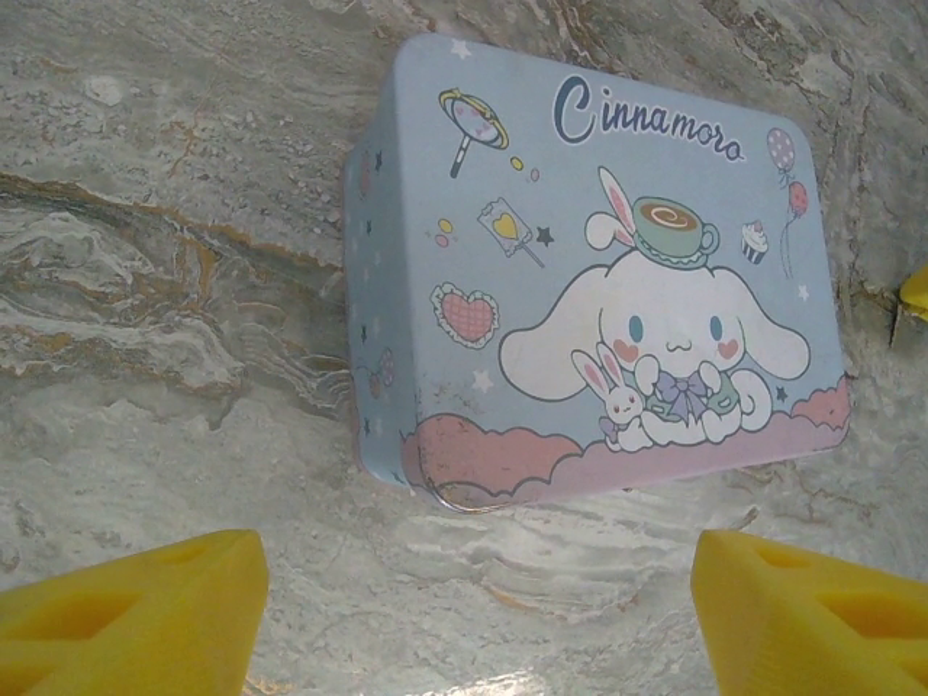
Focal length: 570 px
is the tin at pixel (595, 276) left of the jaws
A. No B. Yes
A

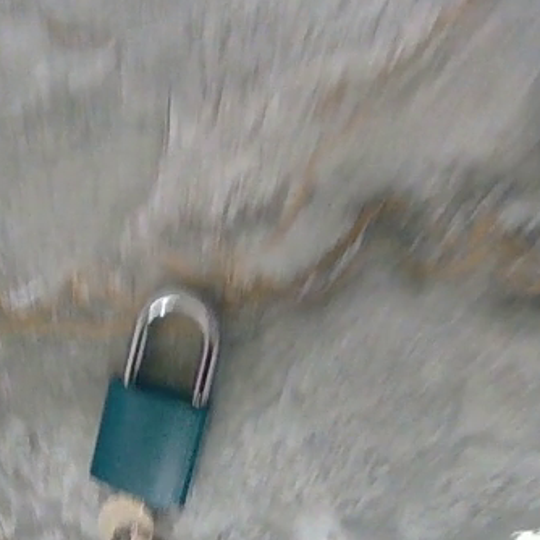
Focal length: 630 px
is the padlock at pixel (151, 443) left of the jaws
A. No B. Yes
B

